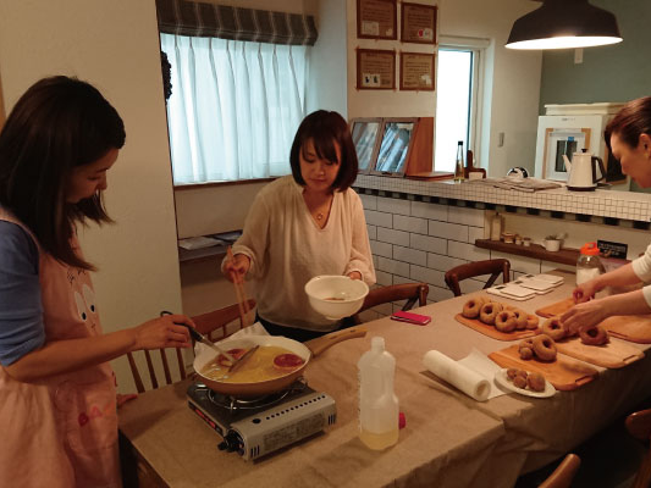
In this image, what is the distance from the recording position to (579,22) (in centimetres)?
210

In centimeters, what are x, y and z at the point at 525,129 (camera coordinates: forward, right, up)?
(571, 210, 120)

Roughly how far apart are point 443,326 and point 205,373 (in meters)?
0.93

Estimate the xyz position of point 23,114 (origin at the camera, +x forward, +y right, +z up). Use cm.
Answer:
(105, -56, 24)

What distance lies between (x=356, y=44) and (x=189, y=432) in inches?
122

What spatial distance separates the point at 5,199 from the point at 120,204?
4.35 ft

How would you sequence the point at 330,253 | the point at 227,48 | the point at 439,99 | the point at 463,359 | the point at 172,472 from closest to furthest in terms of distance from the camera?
the point at 172,472 → the point at 463,359 → the point at 330,253 → the point at 227,48 → the point at 439,99

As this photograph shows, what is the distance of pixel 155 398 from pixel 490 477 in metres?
0.88

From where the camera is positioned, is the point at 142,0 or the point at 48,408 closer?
the point at 48,408

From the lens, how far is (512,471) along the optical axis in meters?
1.38

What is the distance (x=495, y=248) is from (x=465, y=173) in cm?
51

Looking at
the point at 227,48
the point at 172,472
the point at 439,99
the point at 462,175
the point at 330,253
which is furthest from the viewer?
the point at 439,99

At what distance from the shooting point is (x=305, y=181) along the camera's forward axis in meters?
2.05

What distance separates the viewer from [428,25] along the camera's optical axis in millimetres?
4190

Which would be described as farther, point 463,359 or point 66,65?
point 66,65

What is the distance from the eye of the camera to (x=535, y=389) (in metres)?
1.45

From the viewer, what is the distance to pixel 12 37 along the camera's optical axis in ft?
6.67

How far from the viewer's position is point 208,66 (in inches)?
141

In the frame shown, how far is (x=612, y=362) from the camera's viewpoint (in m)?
1.60

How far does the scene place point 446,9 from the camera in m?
4.66

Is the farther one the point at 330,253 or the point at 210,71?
the point at 210,71

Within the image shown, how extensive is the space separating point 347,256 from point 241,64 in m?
2.11

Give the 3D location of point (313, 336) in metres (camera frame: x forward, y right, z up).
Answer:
(2.16, -0.05, -0.36)
